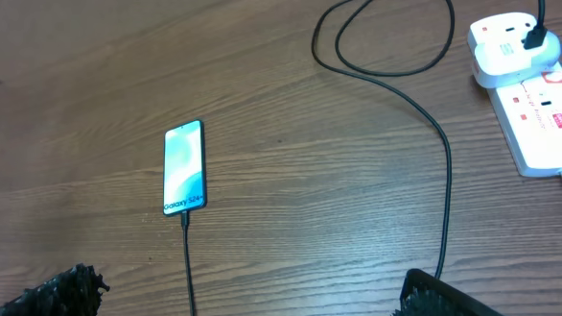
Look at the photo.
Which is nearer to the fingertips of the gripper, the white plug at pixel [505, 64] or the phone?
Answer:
The white plug.
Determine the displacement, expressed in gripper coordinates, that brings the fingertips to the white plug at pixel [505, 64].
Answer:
0.264 m right, then 0.037 m up, then 0.270 m forward.
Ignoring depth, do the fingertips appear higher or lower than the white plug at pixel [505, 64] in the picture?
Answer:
Lower.
